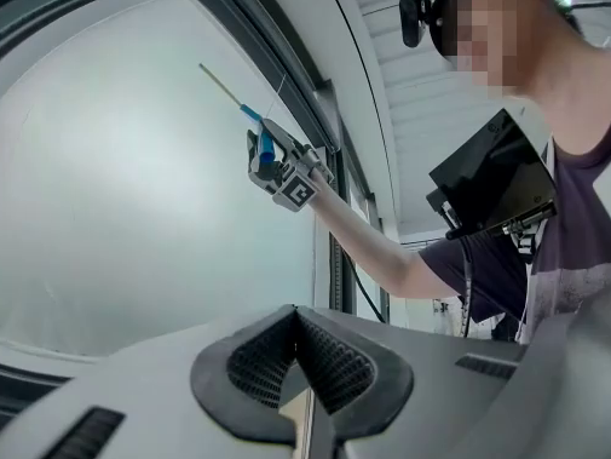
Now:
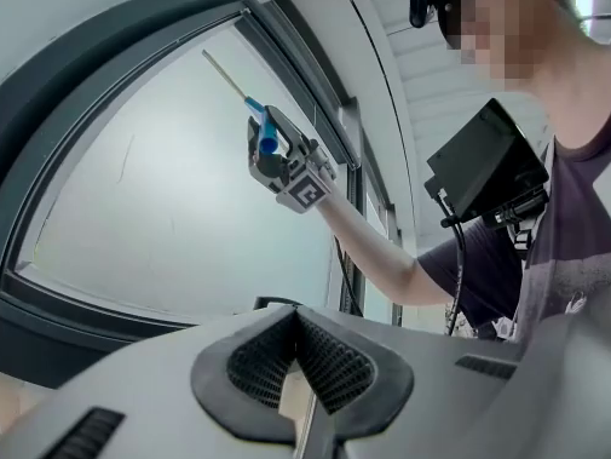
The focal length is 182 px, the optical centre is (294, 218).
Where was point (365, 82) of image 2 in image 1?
[341, 66]
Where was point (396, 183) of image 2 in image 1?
[375, 170]
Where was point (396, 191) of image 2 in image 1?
[375, 179]
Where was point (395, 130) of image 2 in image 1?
[373, 115]
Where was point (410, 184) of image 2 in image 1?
[390, 171]
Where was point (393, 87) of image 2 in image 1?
[371, 72]
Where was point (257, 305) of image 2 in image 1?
hidden
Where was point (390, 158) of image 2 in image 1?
[368, 144]
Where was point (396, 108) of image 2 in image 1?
[374, 93]
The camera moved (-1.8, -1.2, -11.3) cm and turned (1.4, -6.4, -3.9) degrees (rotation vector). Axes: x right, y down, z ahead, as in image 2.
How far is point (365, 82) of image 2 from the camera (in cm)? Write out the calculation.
In image 1: (341, 66)
Lens distortion: too large to triangulate
Depth by eye: about 110.3 cm
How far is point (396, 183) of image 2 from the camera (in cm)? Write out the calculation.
In image 1: (375, 170)
Lens distortion: too large to triangulate
Depth by eye: about 203.4 cm
